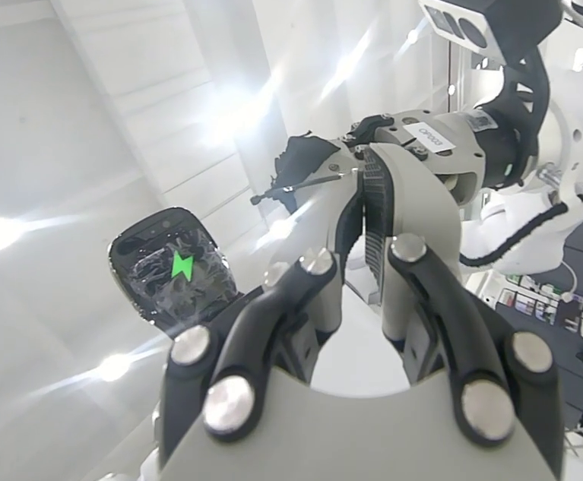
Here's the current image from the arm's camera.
Distance of the surface at (x=221, y=109) relative to the surface at (x=246, y=186) in cm? No need to be exact. Leave out the unit.
Answer: 133
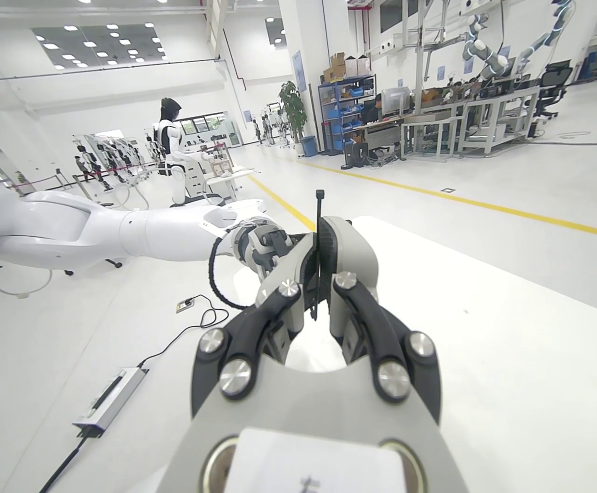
Distance of the surface at (x=450, y=13) relative to the surface at (x=399, y=222) in cm? No need to be exact. Leave out the unit.
Answer: 455
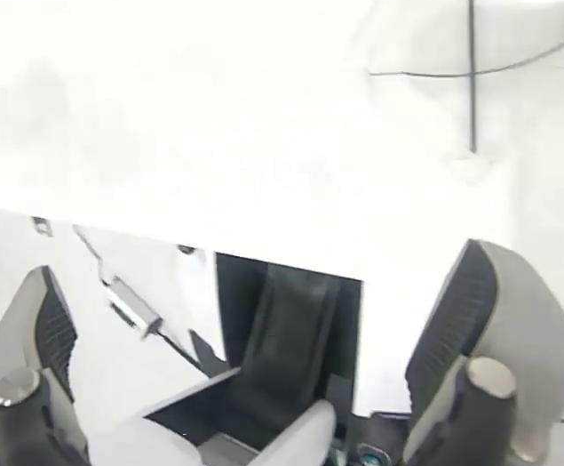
Distance of the surface at (x=239, y=36) relative to the surface at (x=313, y=58) in cm? No need to be exact. Leave out the unit.
Answer: 6
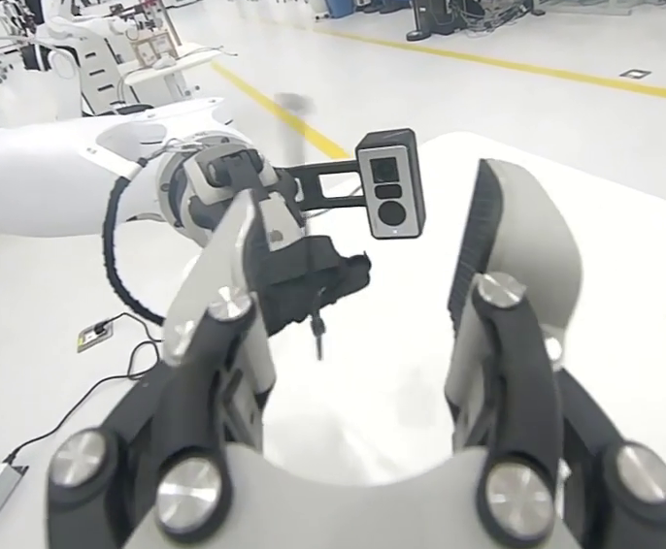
Distance of the surface at (x=13, y=451) relative to the surface at (x=16, y=356) in cm? No need to be exact. Leave out the unit.
Answer: 47
